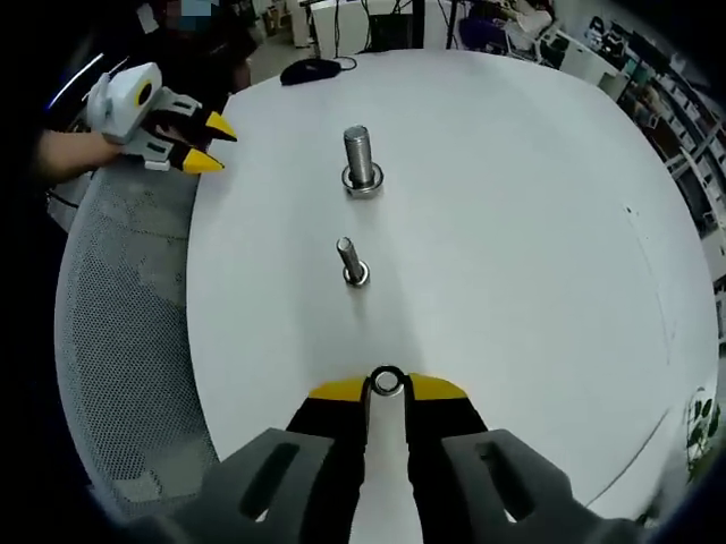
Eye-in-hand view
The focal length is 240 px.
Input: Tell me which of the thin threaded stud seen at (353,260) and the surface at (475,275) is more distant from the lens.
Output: the surface at (475,275)
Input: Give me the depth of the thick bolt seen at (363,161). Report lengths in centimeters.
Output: about 17.9 cm
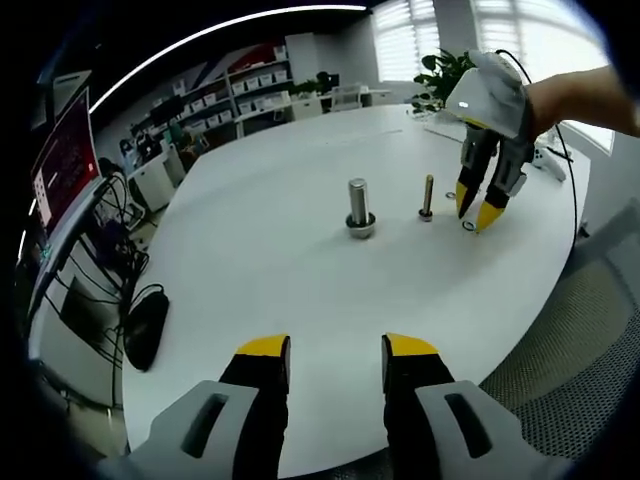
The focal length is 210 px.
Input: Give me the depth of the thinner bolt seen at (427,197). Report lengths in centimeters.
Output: about 23.8 cm
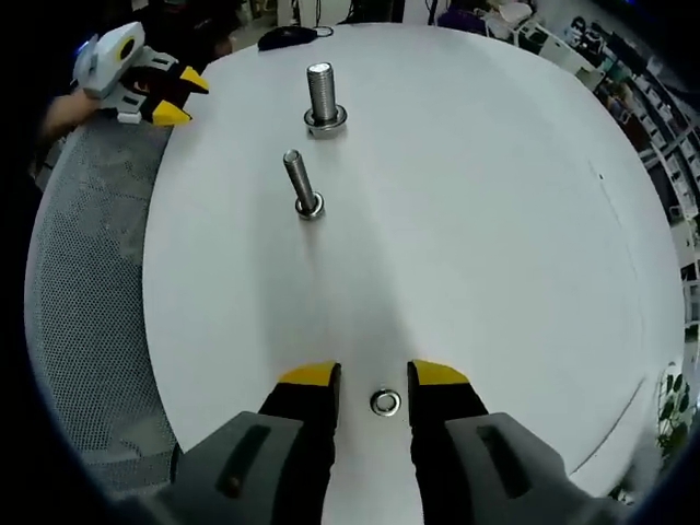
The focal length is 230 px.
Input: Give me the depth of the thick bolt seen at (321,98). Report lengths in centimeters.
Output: about 14.5 cm
